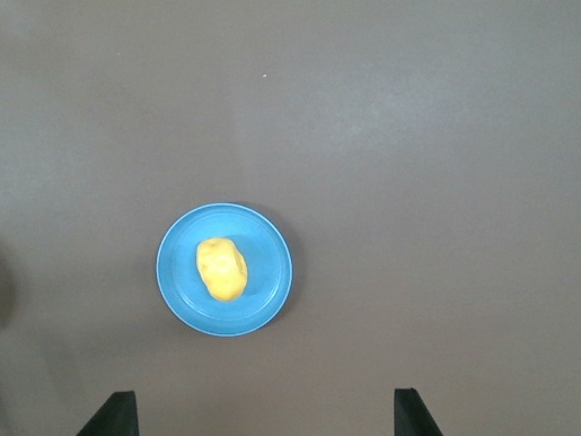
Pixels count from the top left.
> Distance, the surface at (137, 99) to the surface at (475, 261)? A rough figure will do. Spell it out.
fifty-four centimetres
> How far from the camera would you say the surface at (96, 328) is? A rough figure will do. Spell it out.
sixty-seven centimetres
> From the camera, how far is the surface at (137, 99)? A rough figure will do. Spell it out.
sixty-three centimetres
> What's the 3D distance the surface at (285, 310) to the surface at (96, 328)? A rough figure will do. Spell it out.
thirty centimetres
> What's the distance from my viewpoint to the surface at (285, 310)? A rough figure will do. Spell it out.
sixty-five centimetres
> Judging from the image, how far is the surface at (188, 118) from the surface at (11, 281)? A rough figure will do. Spell it out.
thirty-seven centimetres
